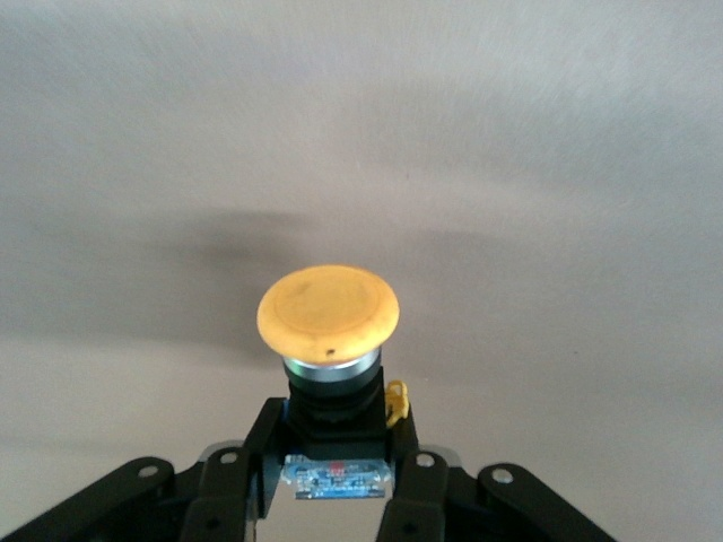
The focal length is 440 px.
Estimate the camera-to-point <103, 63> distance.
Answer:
Estimated at 16.6 cm.
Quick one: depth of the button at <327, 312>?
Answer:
Looks like 11.7 cm.
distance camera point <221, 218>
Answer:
It's 19.5 cm away.
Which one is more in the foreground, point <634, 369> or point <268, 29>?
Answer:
Point <268, 29>, by the look of it.
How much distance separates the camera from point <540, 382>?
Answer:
Maybe 24.6 cm.
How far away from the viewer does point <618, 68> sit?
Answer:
Depth: 17.6 cm.
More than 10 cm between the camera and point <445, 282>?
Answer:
yes
